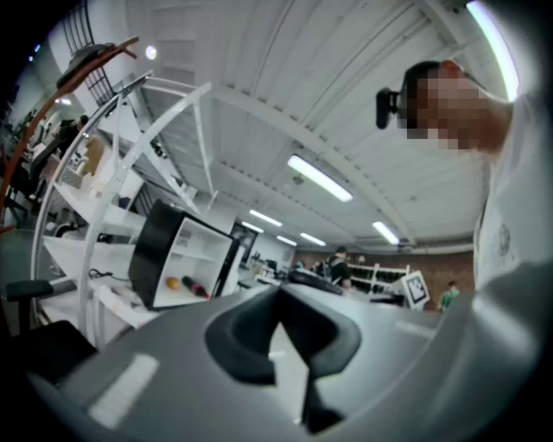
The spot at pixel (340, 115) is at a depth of 118 centimeters.
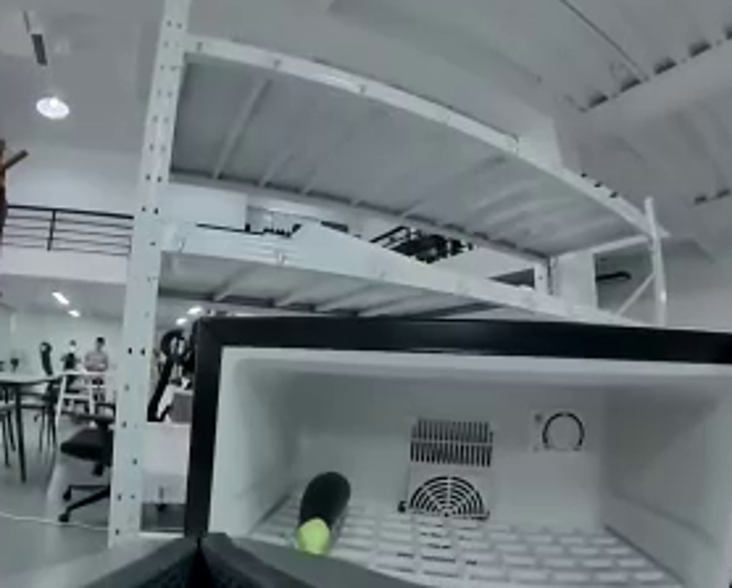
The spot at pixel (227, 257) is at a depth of 65 centimeters.
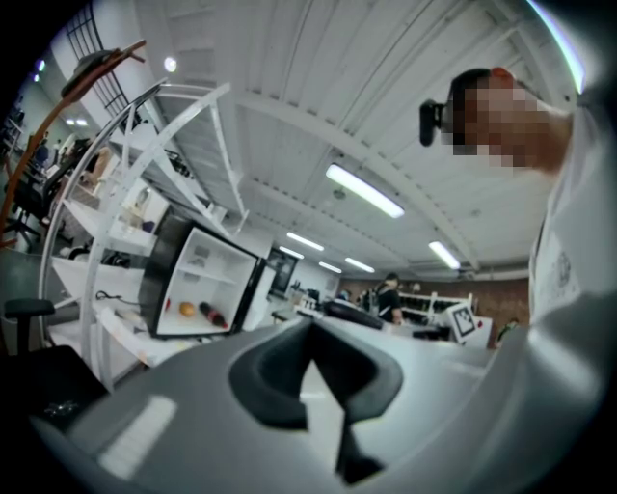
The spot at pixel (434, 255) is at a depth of 309 centimeters.
